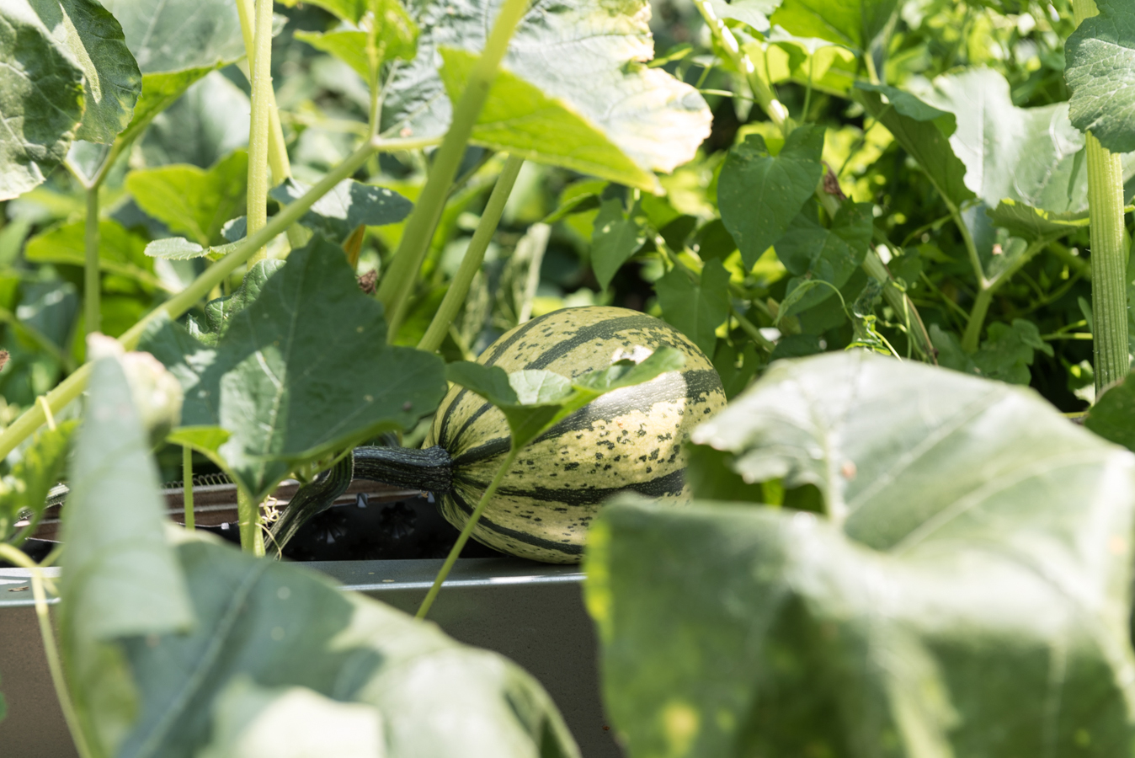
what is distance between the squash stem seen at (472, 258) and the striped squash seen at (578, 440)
~150 millimetres
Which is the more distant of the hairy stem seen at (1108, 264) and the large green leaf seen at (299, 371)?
The hairy stem is deeper.
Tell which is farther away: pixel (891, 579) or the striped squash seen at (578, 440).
That would be the striped squash seen at (578, 440).
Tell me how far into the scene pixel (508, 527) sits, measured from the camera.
That's 860 millimetres.
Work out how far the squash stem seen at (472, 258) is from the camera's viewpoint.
Maybe 872 millimetres.
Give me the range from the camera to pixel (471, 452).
Approximately 889 millimetres.
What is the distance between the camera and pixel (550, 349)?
It's about 901 millimetres away.
